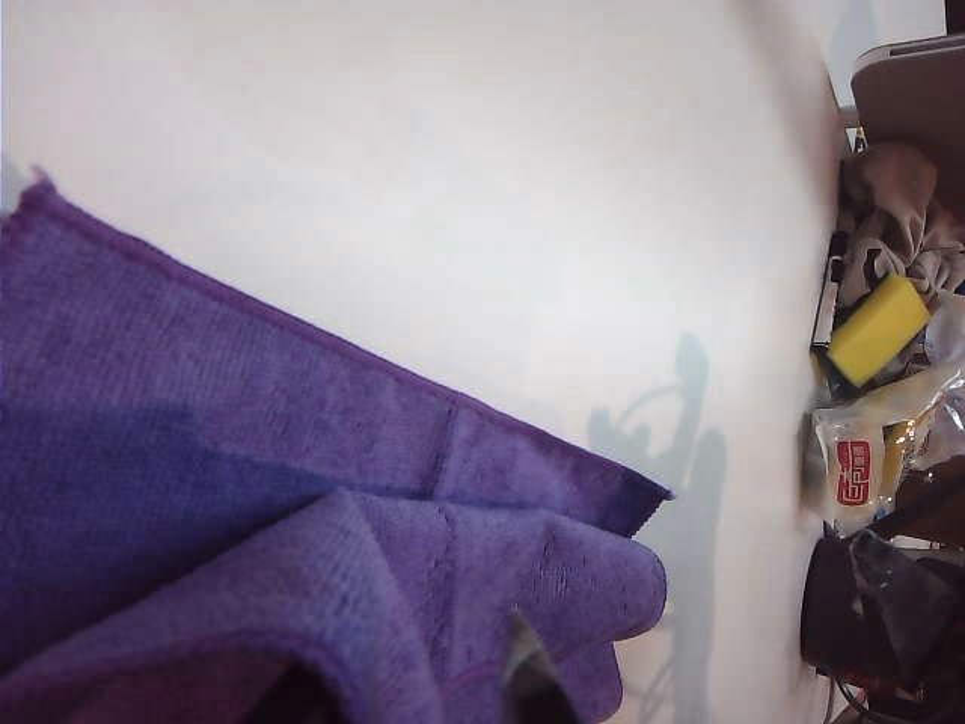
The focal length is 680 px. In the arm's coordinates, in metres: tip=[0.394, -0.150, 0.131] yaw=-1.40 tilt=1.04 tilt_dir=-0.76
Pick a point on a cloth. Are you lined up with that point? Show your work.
Cloth: pixel (226, 421)
Going straight down, the gripper lands at: (119, 543)
Error right in the image ≈ 0.024 m
Error up in the image ≈ 0.025 m
Image right, in the arm's axes = (cos(yaw), sin(yaw)) = (cos(-1.40), sin(-1.40)) = (0.170, -0.985)
Image up, in the arm's axes = (-sin(yaw), cos(yaw)) = (0.985, 0.170)
Move = error right · image right + error up · image up = 0.024 · (0.170, -0.985) + 0.025 · (0.985, 0.170) = (0.029, -0.019) m
Target = tip + move = (0.394, -0.150) + (0.029, -0.019) = (0.423, -0.169) m
Distance to move = √(0.029² + (-0.019)²) = 0.035 m
Lined up (within 0.02 m)? 0.035 ≥ 0.02, so no
